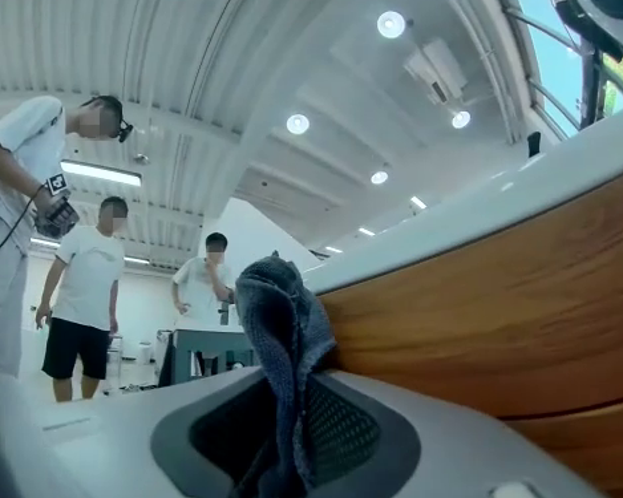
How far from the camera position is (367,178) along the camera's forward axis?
24.952ft

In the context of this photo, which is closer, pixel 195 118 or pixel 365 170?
pixel 195 118

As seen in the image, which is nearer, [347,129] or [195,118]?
[195,118]

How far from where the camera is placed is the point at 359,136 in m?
5.904

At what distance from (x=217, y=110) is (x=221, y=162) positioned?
0.788 meters

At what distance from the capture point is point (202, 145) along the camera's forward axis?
222.8 cm

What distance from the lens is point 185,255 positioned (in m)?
4.616

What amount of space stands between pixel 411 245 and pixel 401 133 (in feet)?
23.787

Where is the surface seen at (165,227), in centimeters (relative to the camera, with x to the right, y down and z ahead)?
(-307.5, -52.2, 365.8)

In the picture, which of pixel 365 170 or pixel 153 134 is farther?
pixel 365 170

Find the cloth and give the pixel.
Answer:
(282, 335)

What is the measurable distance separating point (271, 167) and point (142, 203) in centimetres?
469.5

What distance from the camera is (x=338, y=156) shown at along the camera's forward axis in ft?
21.934

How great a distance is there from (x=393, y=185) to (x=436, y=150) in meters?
1.895

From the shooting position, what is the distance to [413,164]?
6.513 meters

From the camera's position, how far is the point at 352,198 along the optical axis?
861.6 cm

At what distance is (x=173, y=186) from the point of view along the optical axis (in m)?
2.722

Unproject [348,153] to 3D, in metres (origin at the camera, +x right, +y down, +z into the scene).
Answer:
(1.279, -3.246, 6.588)
